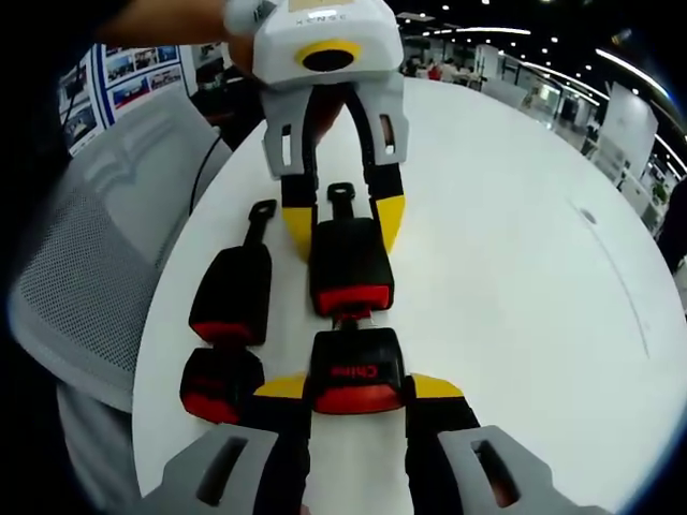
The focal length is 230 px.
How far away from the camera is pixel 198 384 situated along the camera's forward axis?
0.095 m

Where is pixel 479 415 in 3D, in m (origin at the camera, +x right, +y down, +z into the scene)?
(0.083, 0.097, 0.105)

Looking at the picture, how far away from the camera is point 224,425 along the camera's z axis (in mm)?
52

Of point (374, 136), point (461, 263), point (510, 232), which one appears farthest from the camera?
point (510, 232)

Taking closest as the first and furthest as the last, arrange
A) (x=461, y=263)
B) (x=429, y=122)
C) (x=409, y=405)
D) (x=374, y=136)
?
(x=409, y=405) → (x=374, y=136) → (x=461, y=263) → (x=429, y=122)

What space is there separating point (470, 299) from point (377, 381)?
10.4 cm

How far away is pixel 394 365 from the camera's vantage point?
0.346 feet

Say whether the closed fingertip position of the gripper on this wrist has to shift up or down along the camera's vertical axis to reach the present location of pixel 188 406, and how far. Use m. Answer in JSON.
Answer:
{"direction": "down", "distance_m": 0.021}

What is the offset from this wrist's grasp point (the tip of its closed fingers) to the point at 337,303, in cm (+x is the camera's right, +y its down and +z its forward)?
(-1.2, -3.8, 1.6)

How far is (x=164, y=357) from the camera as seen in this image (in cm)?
13.3

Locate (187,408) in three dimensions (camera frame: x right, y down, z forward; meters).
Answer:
(-0.097, 0.085, 0.089)

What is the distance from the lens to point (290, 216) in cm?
15.9

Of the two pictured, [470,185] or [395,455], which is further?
[470,185]

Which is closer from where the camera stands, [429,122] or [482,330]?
[482,330]

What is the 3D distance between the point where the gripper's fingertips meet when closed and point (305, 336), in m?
0.044

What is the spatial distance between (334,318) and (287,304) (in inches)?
1.63

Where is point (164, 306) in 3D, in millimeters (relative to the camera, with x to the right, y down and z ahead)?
(-181, 40, 164)

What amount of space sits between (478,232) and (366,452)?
0.211m

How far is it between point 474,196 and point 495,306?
0.486 feet

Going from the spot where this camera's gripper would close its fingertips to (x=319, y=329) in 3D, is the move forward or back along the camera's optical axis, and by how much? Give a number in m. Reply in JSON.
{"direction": "forward", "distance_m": 0.025}

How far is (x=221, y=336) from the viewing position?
0.124 m

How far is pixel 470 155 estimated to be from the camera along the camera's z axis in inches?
12.30

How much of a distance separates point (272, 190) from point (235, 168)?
0.403 ft

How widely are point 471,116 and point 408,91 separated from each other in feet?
1.135

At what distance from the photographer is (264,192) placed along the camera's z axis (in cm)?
25.7

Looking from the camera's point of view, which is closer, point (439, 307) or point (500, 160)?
point (439, 307)

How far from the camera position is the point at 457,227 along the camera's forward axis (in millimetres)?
205
